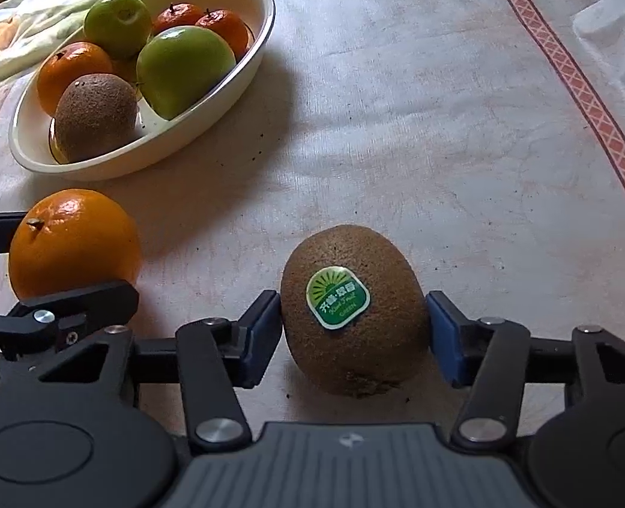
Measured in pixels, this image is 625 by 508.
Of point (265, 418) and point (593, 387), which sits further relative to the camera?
point (265, 418)

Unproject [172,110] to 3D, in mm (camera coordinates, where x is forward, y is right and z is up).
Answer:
(219, -75, 73)

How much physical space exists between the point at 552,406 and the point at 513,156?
0.393 feet

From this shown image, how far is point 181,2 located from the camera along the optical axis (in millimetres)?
307

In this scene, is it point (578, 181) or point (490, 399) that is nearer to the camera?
point (490, 399)

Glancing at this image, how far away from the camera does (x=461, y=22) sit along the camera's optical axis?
25.4 cm

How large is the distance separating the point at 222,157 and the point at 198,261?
63 millimetres

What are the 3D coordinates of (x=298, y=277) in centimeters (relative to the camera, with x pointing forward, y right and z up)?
(13.6, -0.4, -0.7)

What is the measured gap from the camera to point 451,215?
0.190 metres

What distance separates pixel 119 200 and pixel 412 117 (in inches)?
6.66

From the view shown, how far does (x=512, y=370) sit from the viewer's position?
7.6cm

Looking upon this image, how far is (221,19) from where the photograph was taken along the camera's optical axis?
246mm

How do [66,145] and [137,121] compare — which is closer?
[66,145]

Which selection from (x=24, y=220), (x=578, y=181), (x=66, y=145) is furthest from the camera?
(x=66, y=145)

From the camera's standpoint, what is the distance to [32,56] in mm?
746

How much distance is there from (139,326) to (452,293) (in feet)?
0.454

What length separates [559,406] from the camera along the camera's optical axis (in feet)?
0.450

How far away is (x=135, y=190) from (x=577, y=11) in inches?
12.03

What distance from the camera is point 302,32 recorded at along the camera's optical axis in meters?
0.281

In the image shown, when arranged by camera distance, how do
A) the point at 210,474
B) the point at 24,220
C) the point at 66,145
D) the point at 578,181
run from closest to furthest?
the point at 210,474 < the point at 24,220 < the point at 578,181 < the point at 66,145

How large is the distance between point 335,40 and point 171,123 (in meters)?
0.129

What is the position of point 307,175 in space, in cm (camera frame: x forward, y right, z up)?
(21.7, -0.3, 3.8)

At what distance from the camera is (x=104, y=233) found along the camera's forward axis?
16.3cm
